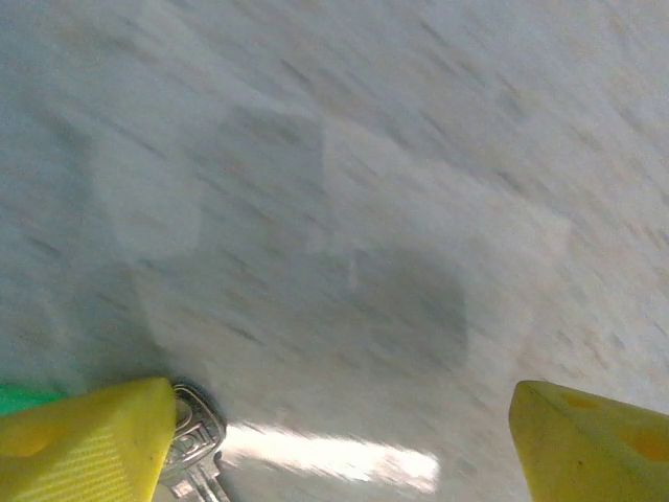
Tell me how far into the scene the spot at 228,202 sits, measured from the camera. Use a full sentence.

The image puts the spot at 228,202 at a depth of 3.4 inches.

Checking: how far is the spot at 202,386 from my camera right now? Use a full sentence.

The camera is separated from the spot at 202,386 by 3.7 inches.

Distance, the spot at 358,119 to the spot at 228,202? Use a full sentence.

The estimated distance from the spot at 228,202 to the spot at 358,119 is 1.3 inches.

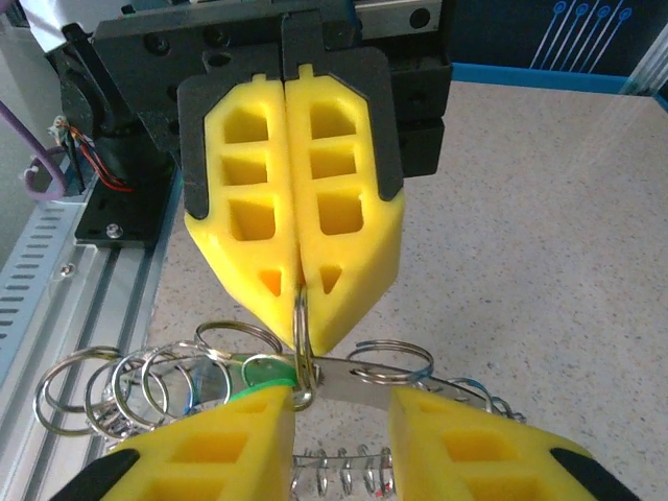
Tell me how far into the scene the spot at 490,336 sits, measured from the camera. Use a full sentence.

The image puts the spot at 490,336 at a depth of 14.0 inches.

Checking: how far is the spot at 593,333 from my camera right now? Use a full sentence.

The camera is separated from the spot at 593,333 by 14.6 inches.

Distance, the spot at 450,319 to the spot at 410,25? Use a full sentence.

The estimated distance from the spot at 410,25 to the spot at 450,319 is 11.2 inches.

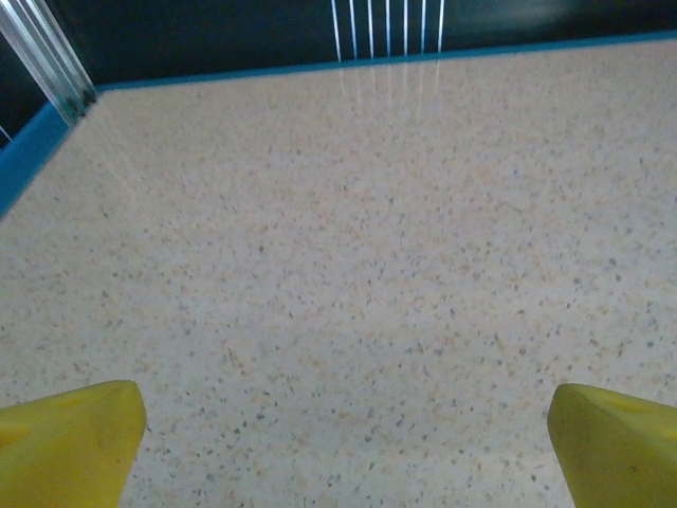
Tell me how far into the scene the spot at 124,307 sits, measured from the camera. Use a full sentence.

The image puts the spot at 124,307 at a depth of 9.9 inches.

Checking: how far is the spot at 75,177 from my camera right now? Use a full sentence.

The camera is separated from the spot at 75,177 by 13.9 inches.

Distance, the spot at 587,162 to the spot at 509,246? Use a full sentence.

The estimated distance from the spot at 509,246 to the spot at 587,162 is 4.1 inches.

